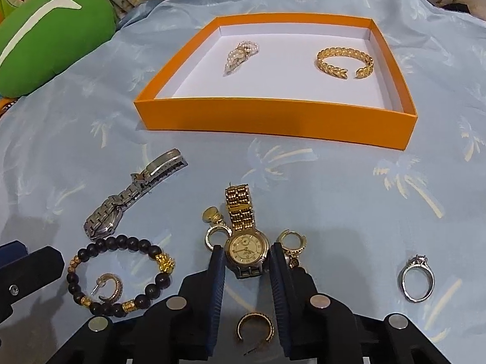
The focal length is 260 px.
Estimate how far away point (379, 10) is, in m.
0.275
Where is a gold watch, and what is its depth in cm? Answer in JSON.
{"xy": [246, 247], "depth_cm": 12.2}
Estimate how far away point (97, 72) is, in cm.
31.9
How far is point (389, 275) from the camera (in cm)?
11.1
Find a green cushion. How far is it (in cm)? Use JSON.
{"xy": [60, 25], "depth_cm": 35.7}
